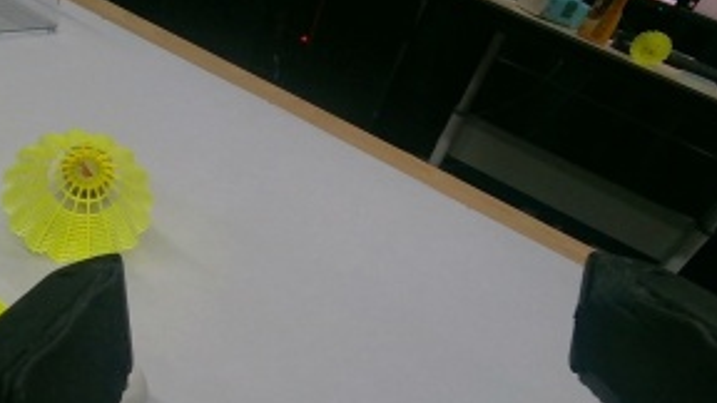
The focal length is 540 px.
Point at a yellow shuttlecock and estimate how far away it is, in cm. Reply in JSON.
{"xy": [78, 200], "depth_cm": 28.4}
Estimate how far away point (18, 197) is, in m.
0.246
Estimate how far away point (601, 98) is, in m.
1.550
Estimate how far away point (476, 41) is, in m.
1.616
